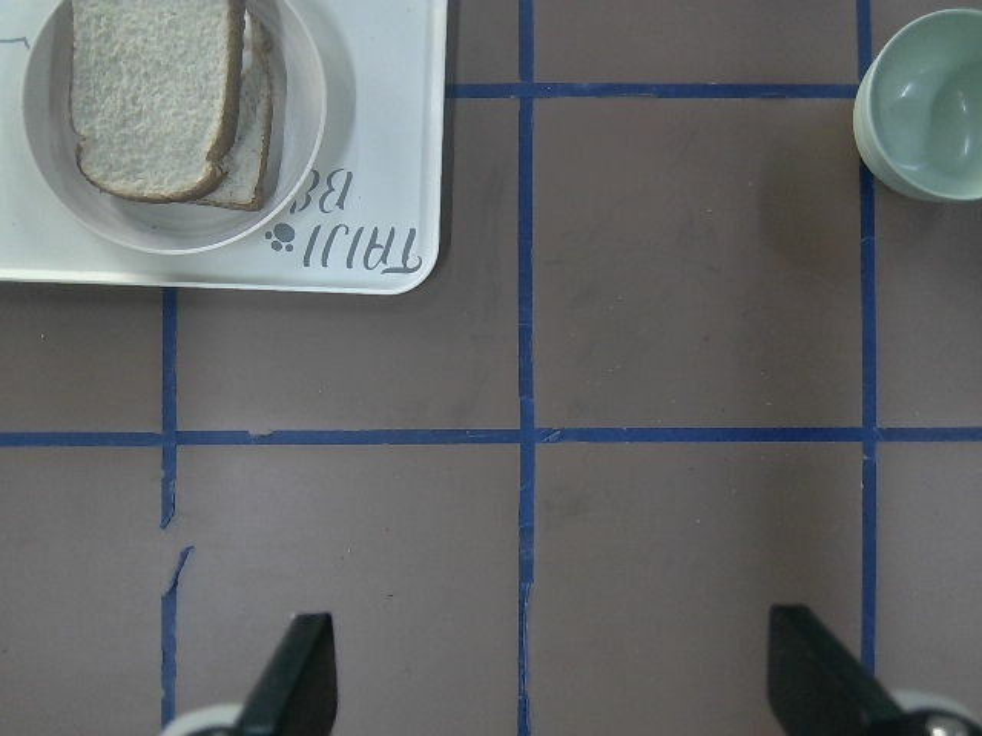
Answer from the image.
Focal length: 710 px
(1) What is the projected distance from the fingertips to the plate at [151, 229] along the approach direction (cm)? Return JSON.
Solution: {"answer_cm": 34.1}
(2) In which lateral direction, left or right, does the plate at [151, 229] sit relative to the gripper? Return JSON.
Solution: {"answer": "left"}
